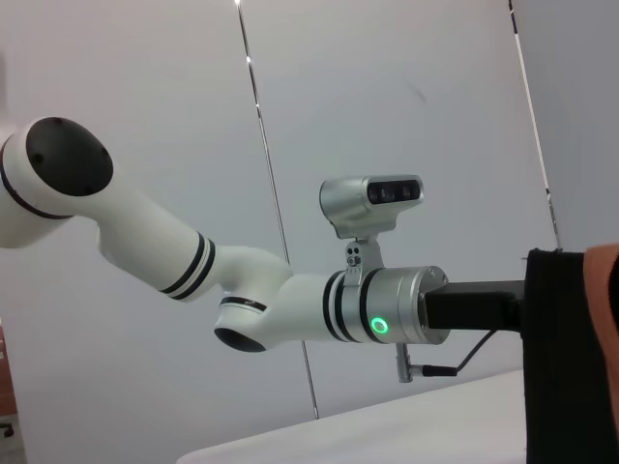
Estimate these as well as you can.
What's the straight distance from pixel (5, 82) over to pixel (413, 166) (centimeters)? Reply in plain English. Straight-line distance, pixel (5, 82) to pixel (413, 166): 57.5 centimeters.
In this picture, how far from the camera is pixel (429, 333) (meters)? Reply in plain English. The distance from the camera to pixel (429, 333) is 0.442 meters.
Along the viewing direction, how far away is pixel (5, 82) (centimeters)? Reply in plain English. In camera coordinates, pixel (5, 82) has a depth of 79.0 centimeters.
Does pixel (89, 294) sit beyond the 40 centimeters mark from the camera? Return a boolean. True
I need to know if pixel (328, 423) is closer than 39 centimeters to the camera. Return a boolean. False
